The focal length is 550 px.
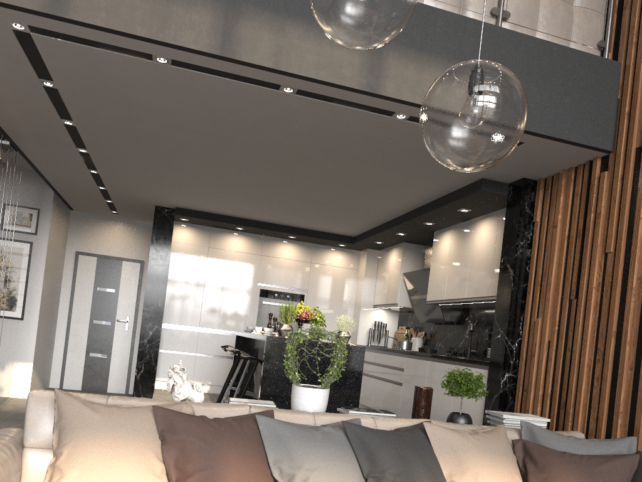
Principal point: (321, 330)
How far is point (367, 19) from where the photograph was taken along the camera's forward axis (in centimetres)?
112

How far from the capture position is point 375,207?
590 cm

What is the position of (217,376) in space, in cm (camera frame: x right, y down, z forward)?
(-145, 65, 768)

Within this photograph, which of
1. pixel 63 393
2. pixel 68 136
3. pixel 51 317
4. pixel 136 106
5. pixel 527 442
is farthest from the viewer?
pixel 51 317

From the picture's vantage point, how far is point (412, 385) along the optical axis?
5986 millimetres

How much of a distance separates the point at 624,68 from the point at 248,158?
2.86m

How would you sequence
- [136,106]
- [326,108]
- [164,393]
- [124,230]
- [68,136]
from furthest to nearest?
[124,230]
[164,393]
[68,136]
[136,106]
[326,108]

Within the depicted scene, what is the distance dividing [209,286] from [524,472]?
18.6 feet

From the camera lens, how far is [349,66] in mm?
3179

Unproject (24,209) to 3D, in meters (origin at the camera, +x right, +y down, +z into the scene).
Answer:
(-3.72, -1.51, 6.88)

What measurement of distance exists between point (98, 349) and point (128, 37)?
6.12m

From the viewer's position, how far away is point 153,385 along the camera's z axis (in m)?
7.14

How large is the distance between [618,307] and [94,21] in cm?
344

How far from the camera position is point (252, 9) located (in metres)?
3.03

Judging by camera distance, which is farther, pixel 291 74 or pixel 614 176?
pixel 614 176

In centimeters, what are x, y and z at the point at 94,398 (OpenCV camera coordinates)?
(-101, 31, 246)

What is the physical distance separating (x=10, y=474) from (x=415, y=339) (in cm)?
553

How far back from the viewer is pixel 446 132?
3.89ft

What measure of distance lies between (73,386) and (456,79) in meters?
8.17

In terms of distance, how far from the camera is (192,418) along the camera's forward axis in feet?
7.61

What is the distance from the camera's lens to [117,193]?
6674 millimetres

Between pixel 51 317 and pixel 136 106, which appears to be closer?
pixel 136 106

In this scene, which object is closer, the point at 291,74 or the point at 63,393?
the point at 63,393
